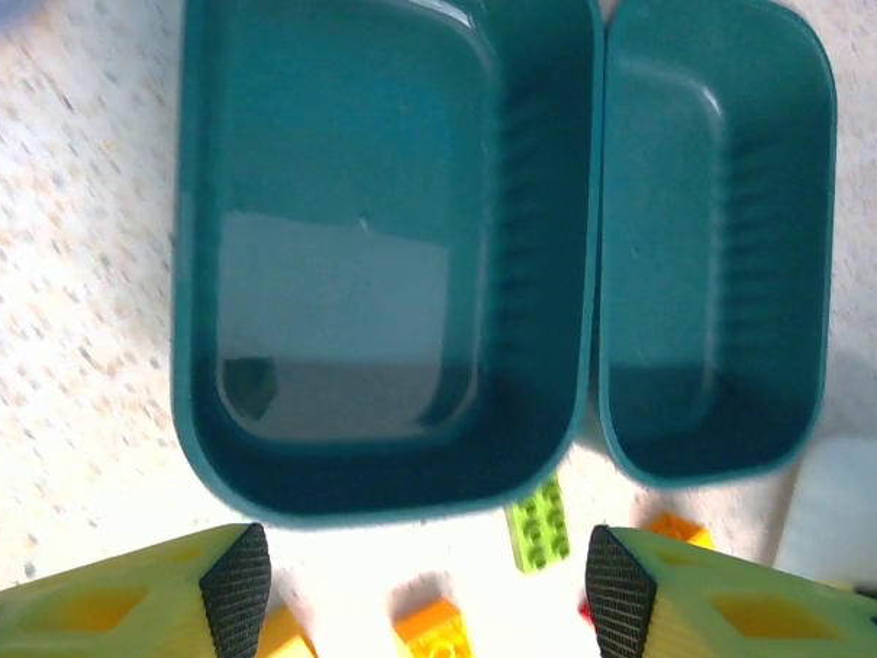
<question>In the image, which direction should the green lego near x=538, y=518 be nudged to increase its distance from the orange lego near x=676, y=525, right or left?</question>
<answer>left</answer>
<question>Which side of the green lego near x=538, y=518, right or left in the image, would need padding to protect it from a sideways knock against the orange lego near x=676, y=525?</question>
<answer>right</answer>
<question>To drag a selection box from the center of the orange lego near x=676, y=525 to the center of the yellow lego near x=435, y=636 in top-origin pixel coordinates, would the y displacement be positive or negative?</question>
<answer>positive</answer>
